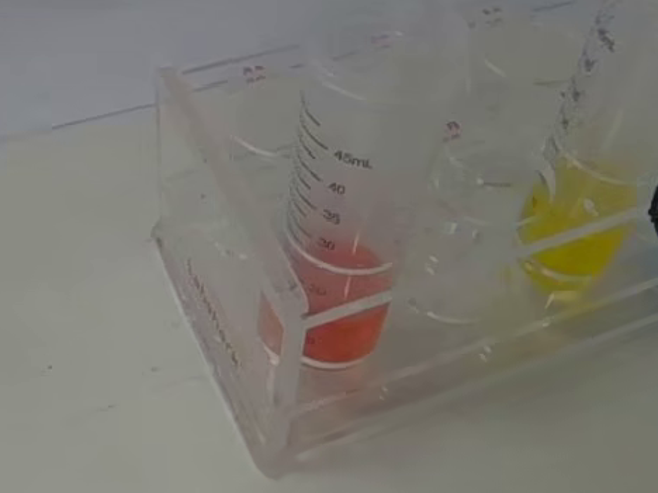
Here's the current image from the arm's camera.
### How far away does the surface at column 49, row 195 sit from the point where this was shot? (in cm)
The depth is 29.2cm.

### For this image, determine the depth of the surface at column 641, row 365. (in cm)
The surface at column 641, row 365 sits about 28.3cm away.

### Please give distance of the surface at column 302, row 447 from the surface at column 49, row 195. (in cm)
Around 11.9cm.

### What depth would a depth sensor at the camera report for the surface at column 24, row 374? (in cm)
I'd estimate 25.2cm.

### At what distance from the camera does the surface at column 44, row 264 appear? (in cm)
Maybe 27.5cm.

